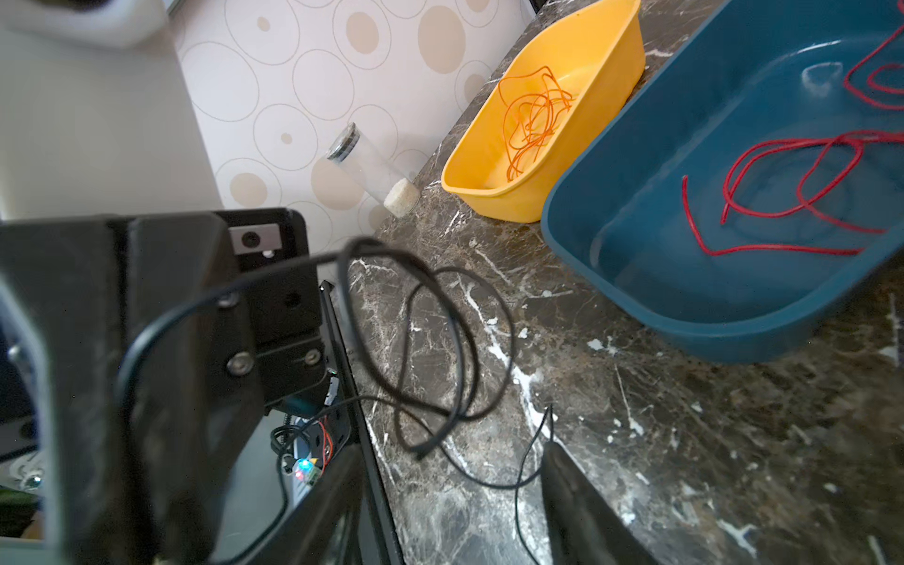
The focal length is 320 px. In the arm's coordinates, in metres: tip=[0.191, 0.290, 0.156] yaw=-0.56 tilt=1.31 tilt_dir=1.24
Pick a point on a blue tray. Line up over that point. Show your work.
Blue tray: at (748, 87)
Spot straight below the gripper: (615, 522)
Gap right in the image ≈ 0.191 m
Gap up in the image ≈ 0.237 m
Image right, in the arm's axes = (cos(yaw), sin(yaw)) = (cos(-0.56), sin(-0.56)) = (0.847, -0.531)
Image up, in the arm's axes = (-sin(yaw), cos(yaw)) = (0.531, 0.847)
Move = gap right × image right + gap up × image up = 0.191 × (0.847, -0.531) + 0.237 × (0.531, 0.847) = (0.288, 0.099) m
Goal = tip + move = (0.191, 0.290) + (0.288, 0.099) = (0.479, 0.389) m
Distance to move = √(0.288² + 0.099²) = 0.305 m
Already lined up (within 0.02 m)? 0.305 ≥ 0.02, so no
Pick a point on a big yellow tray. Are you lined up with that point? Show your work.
Big yellow tray: at (591, 45)
Spot straight below the gripper: (615, 522)
Gap right in the image ≈ 0.136 m (measured in the arm's xy plane; from this camera angle, the point appears left of the landing spot)
Gap up in the image ≈ 0.416 m
Image right, in the arm's axes = (cos(yaw), sin(yaw)) = (cos(-0.56), sin(-0.56)) = (0.847, -0.531)
Image up, in the arm's axes = (-sin(yaw), cos(yaw)) = (0.531, 0.847)
Move = gap right × image right + gap up × image up = 0.136 × (0.847, -0.531) + 0.416 × (0.531, 0.847) = (0.336, 0.280) m
Goal = tip + move = (0.191, 0.290) + (0.336, 0.280) = (0.527, 0.570) m
Distance to move = √(0.336² + 0.280²) = 0.437 m
Lined up (within 0.02 m)? 0.437 ≥ 0.02, so no
